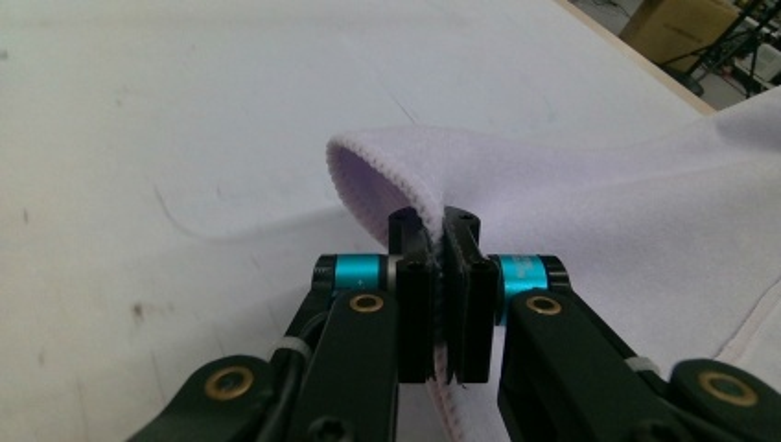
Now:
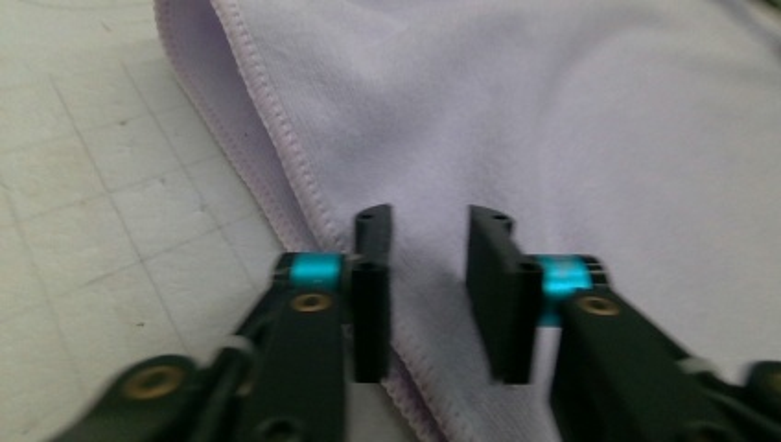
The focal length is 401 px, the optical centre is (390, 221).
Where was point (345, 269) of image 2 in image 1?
on the gripper
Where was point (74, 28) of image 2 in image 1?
[229, 263]
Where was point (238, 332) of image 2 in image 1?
on the gripper
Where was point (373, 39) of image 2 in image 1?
hidden
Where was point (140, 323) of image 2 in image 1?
out of view
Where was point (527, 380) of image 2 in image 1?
on the gripper
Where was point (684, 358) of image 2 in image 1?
on the gripper
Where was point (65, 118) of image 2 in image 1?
hidden
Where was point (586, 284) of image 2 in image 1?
on the gripper
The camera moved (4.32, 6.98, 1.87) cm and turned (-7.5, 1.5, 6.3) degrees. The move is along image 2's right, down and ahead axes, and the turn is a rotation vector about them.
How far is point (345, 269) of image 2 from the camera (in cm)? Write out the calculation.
Match in image 1: it moves with the camera, so can't triangulate
Estimated depth ≈ 7.7 cm
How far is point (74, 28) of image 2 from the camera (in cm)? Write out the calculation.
Match in image 1: (229, 263)
Lens distortion: small
Without the rotation = (229, 263) rotated by (7.5, -1.5, -6.3) degrees = (221, 229)
Shift in y = 229 − 28 = 201 px
Pixels from centre = 229 − 221 = 8 px
Depth = (focal length × move down − pixels from centre × move ahead) ÷ shift = (401 × 6.98 − 8 × 1.87) ÷ 201 = (2798.98 − 14.96) ÷ 201 = 2784.02 ÷ 201 = 13.9 cm
